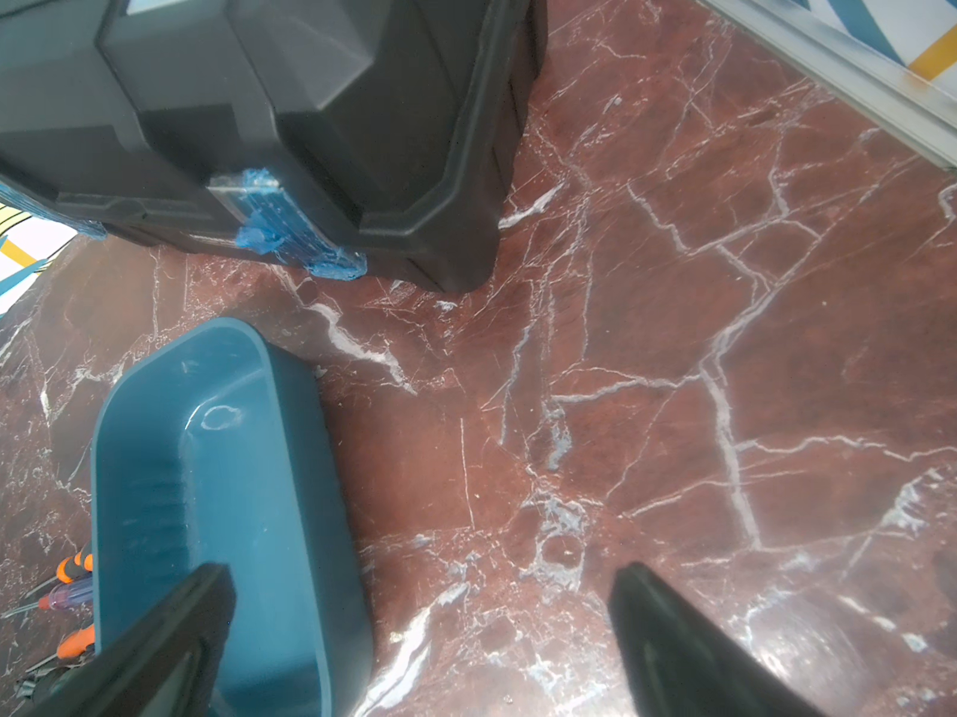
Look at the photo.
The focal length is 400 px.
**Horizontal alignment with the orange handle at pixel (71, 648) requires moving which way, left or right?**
Left

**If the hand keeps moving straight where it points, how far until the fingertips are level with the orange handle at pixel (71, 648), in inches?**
5.0 in

